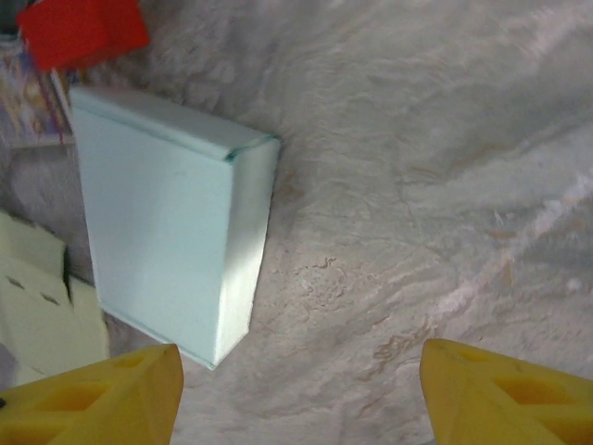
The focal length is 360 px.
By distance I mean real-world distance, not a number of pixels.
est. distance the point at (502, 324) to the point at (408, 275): 52 mm.
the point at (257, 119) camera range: 193 mm.
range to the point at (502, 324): 184 mm.
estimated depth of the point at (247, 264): 217 mm.
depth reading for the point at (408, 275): 195 mm.
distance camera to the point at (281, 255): 226 mm.
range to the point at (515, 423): 56 mm.
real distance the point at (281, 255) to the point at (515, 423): 176 mm.
